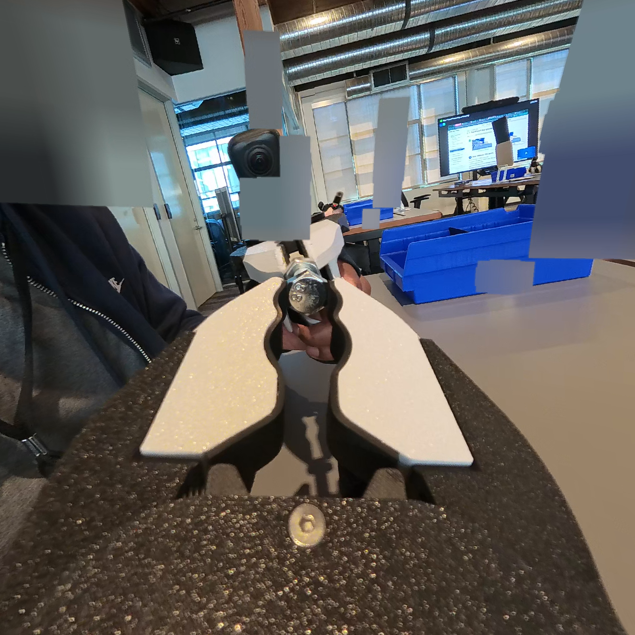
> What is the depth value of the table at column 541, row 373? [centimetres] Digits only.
31
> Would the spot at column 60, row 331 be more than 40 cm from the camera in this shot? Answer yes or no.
No
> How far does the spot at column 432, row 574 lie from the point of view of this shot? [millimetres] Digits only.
48
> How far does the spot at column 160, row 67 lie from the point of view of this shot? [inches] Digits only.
138
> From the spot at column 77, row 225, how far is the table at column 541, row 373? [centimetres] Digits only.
47
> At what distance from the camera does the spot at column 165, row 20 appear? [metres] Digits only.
3.30
